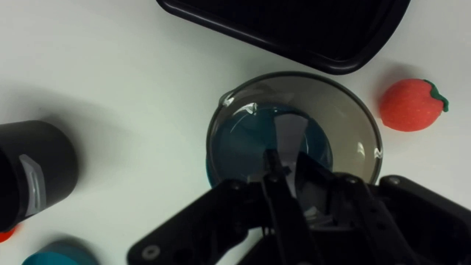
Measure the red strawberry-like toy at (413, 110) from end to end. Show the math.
Physical size ≈ 5.2 cm
Opposite edges: (392, 84), (427, 127)
Size in pixels = √((427 − 392)² + (127 − 84)²) = 55 px
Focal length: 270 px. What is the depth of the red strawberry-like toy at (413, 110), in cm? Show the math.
Distance = focal length × physical size ÷ size in pixels = 270 × 5.2 ÷ 55 = 25.5 cm
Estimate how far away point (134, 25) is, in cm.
31.4
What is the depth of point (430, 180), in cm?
30.9
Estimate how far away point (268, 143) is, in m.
0.182
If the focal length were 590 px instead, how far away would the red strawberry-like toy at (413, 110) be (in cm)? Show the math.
Distance = focal length × physical size ÷ size in pixels = 590 × 5.2 ÷ 55 = 55.8 cm
